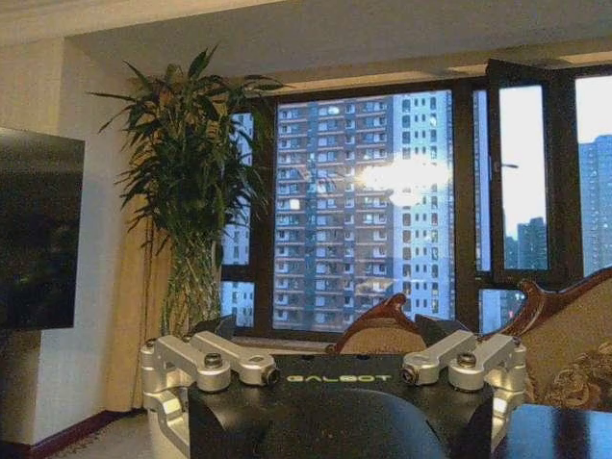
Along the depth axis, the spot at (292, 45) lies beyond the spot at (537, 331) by 0.34 m.
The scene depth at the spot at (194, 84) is 1.71 m.
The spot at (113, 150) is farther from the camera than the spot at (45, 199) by 0.47 m.
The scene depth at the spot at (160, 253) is 2.15 m.
